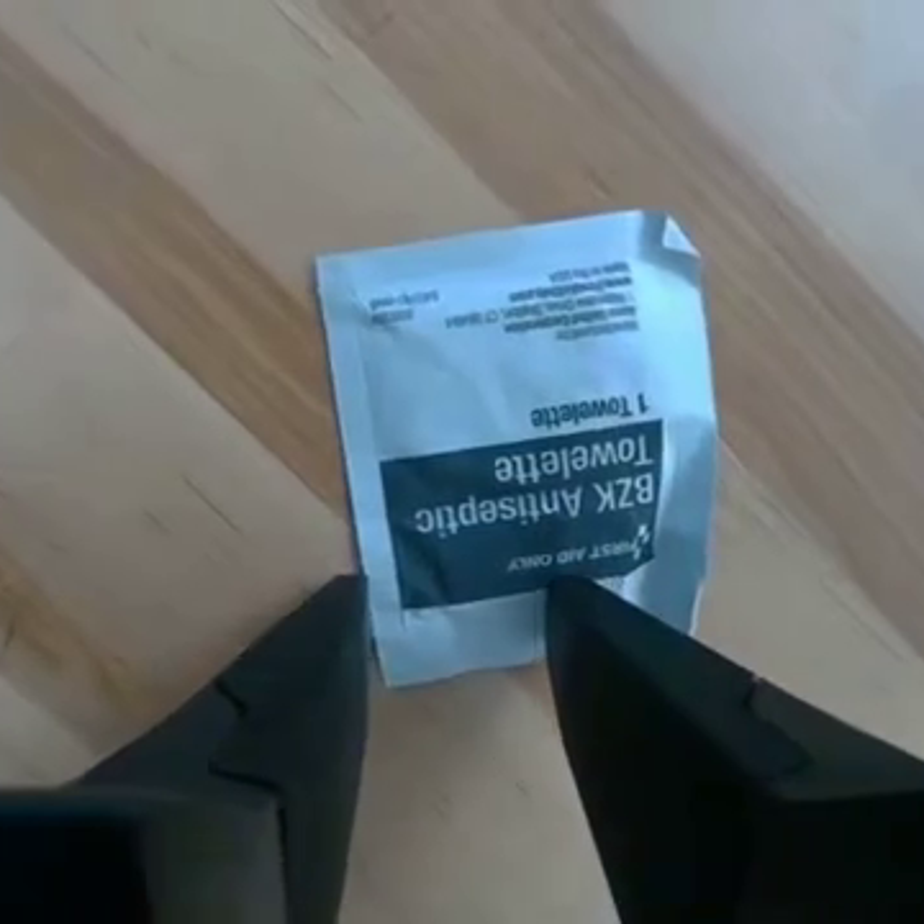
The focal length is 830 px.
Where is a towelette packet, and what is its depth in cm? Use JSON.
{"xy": [527, 435], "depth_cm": 9.2}
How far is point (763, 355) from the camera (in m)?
0.10
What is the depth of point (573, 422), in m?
0.09
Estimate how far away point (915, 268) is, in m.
0.10
